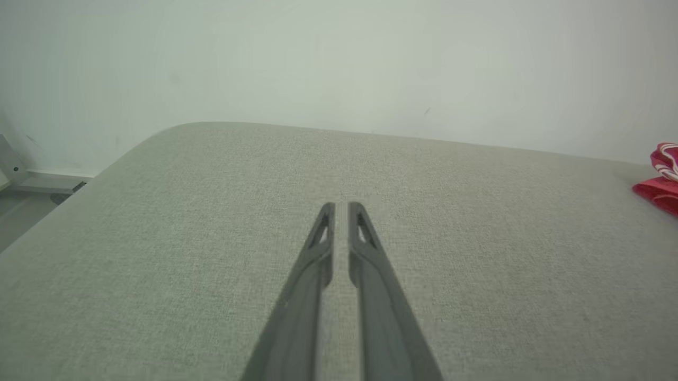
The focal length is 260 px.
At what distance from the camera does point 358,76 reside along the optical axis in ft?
1.80

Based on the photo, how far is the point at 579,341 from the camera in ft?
0.56

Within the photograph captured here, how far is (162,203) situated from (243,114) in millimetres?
385

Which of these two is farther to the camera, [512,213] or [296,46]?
[296,46]

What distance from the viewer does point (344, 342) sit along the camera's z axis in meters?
0.16

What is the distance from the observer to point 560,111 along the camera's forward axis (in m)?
0.59

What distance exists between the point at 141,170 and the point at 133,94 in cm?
39.0

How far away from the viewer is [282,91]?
0.56 meters

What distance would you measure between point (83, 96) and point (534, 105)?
1034 millimetres

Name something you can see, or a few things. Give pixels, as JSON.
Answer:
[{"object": "garment", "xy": [662, 180]}, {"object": "metal bracket", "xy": [21, 177]}]

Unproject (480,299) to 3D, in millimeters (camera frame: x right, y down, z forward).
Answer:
(108, 87, 189)

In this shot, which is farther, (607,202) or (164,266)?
(607,202)

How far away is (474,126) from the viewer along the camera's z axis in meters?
0.61

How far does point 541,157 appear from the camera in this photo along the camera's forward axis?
0.41 meters

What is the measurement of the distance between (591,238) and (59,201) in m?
1.07

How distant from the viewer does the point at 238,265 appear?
0.20 m

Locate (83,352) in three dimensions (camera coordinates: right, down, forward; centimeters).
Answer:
(-15.4, 10.4, 14.7)

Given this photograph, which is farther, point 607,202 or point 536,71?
point 536,71
